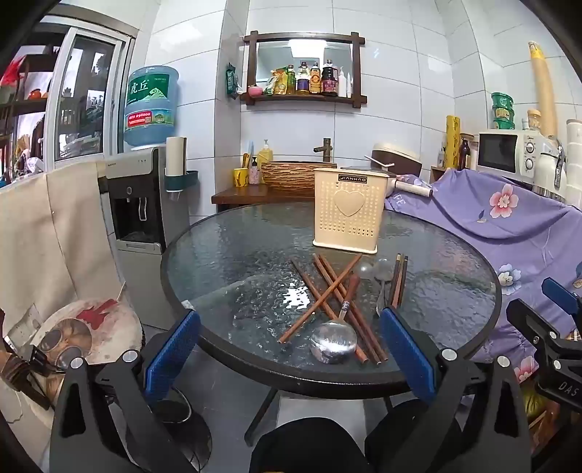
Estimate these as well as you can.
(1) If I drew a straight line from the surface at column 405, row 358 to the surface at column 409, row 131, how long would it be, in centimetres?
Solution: 153.5 centimetres
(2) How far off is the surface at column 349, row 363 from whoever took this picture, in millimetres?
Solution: 193 millimetres
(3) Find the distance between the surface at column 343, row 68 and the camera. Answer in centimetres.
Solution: 106.3 centimetres
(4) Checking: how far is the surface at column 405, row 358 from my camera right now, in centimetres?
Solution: 7.7 centimetres
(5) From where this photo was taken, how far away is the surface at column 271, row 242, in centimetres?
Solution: 47.7 centimetres
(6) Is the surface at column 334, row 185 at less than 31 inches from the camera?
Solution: Yes
